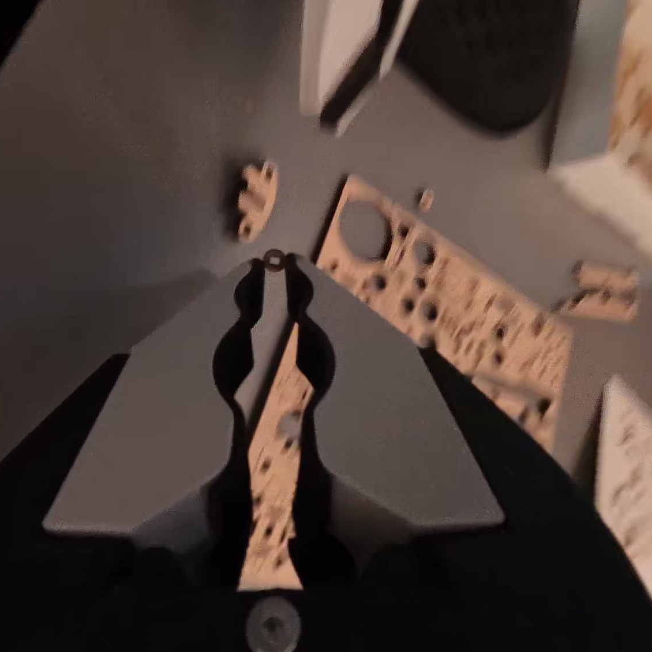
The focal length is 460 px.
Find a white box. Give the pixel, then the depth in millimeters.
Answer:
[644, 109], 354 millimeters

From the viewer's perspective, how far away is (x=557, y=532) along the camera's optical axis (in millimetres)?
68

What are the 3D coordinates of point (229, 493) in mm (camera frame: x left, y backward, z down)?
(16, -73, 26)

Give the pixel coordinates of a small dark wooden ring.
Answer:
[273,258]

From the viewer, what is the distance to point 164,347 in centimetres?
9.5

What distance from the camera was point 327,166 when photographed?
198mm

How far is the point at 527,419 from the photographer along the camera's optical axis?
27.3 centimetres

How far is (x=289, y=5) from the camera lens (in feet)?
0.609

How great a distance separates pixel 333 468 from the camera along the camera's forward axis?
7.3 cm

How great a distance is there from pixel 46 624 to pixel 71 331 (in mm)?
110

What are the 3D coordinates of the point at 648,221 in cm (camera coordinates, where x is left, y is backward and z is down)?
(-20.3, -31.8, -6.8)

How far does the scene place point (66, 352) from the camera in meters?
0.140

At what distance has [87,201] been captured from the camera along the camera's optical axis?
143 millimetres

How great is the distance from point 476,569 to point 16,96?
16.7cm
